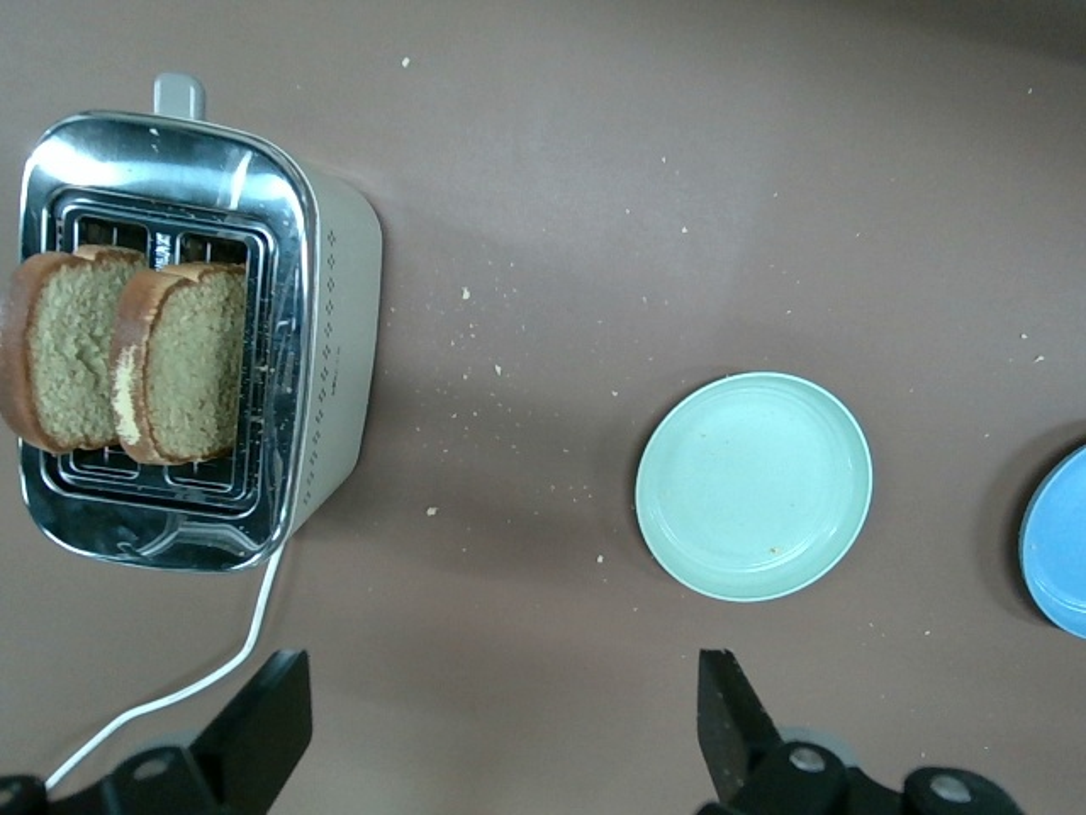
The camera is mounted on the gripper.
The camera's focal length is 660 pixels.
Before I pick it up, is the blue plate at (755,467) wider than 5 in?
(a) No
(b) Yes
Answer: b
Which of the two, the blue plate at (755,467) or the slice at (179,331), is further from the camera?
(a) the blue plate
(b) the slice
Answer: a
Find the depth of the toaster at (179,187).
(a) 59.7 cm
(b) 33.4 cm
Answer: b
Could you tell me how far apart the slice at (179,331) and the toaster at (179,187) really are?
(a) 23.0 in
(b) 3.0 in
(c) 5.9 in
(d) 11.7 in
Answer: b
